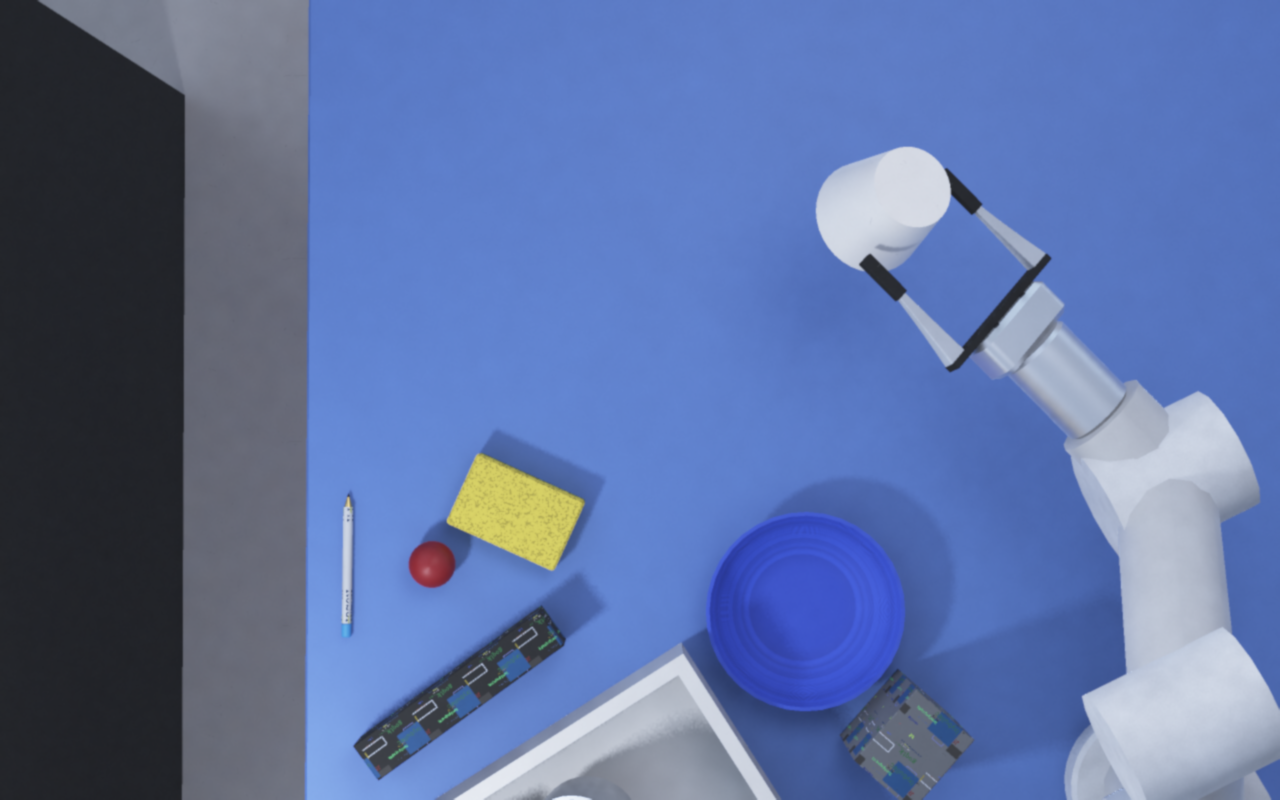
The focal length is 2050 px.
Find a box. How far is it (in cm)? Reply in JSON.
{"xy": [905, 739], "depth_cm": 164.1}
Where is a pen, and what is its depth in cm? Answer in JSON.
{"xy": [347, 568], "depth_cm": 175.4}
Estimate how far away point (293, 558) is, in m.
2.678
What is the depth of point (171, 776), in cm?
261.8
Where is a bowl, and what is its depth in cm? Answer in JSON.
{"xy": [805, 611], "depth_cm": 175.9}
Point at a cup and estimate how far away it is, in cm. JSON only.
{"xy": [882, 206], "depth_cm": 148.8}
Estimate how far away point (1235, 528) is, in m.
1.762
